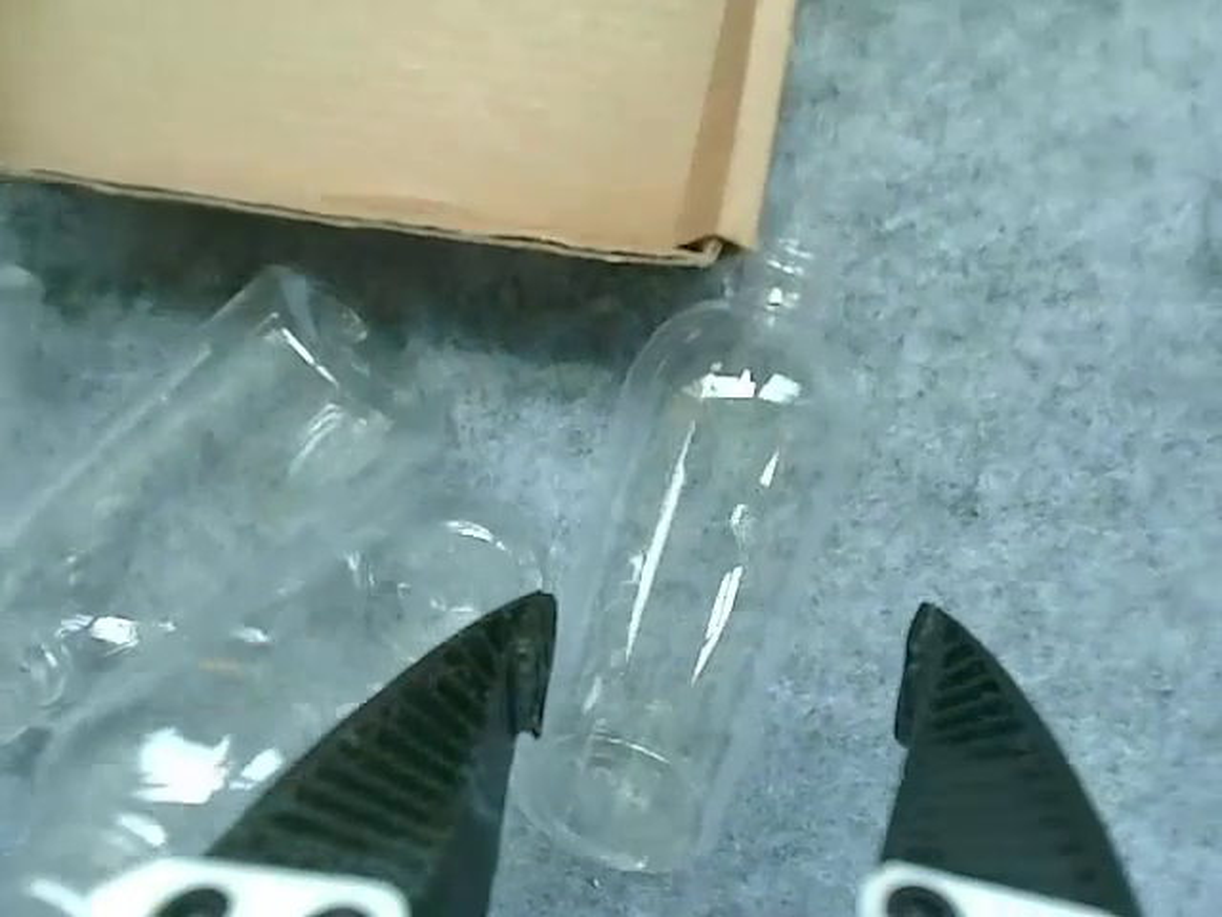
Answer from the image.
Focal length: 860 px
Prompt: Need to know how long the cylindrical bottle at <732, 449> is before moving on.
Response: 0.134 metres

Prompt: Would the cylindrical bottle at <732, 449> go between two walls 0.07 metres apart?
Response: yes

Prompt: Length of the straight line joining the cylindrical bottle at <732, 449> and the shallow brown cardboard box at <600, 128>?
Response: 0.065 metres

